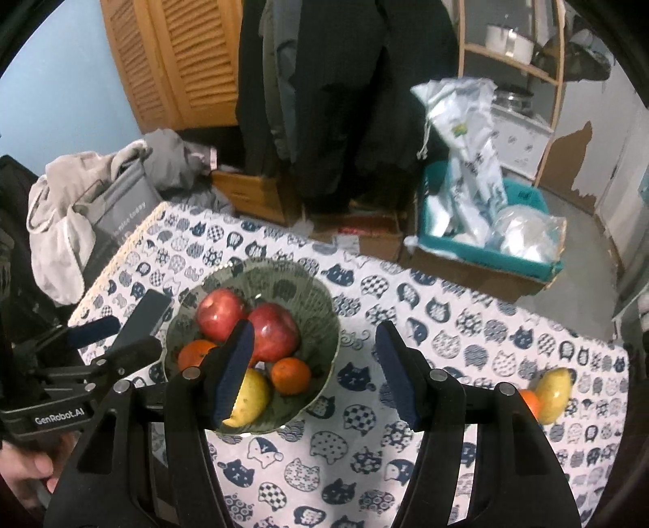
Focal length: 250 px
(1) How far away does the spot at pixel x=287, y=318 sit from the point where this was shot? Answer in cm.
Solution: 29.6
(2) Can you tell me whether the spot at pixel x=320, y=291 or the spot at pixel x=465, y=203 is closer to the camera?
Solution: spot at pixel x=320, y=291
(3) Depth estimate for the spot at pixel x=347, y=234, please. Answer in cm.
Solution: 72.1
(4) Check if the spot at pixel x=301, y=304 is closer to camera than the spot at pixel x=265, y=341.
Solution: no
(5) Range to the spot at pixel x=269, y=356? Answer in cm.
Solution: 26.9
(6) How far apart, point to point, are the spot at pixel x=287, y=318 and the spot at pixel x=465, y=203? Answer in cm.
Solution: 42.1
